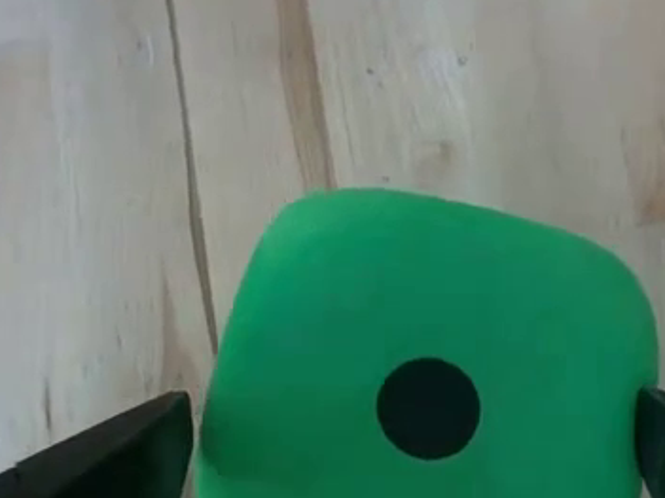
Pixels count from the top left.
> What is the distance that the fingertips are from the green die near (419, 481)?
around 1.3 centimeters
